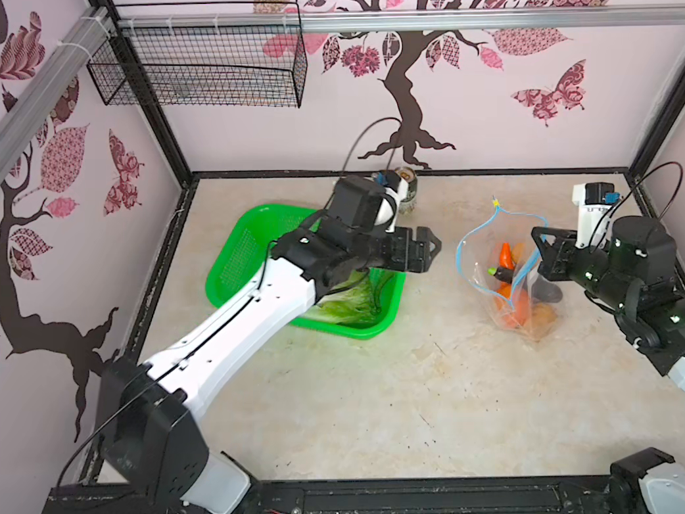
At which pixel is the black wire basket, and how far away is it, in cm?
(148, 56), 96.5 cm
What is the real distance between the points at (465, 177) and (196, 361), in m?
0.901
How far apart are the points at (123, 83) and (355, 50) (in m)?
0.469
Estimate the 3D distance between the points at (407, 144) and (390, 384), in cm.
60.7
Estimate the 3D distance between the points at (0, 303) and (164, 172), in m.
0.569
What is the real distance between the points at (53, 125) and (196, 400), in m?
0.624
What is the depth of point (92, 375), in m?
0.903
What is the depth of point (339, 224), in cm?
59.9
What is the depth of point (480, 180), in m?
1.224
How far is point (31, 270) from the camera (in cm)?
75.8
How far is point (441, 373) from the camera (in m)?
0.908
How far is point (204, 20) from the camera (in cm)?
91.7
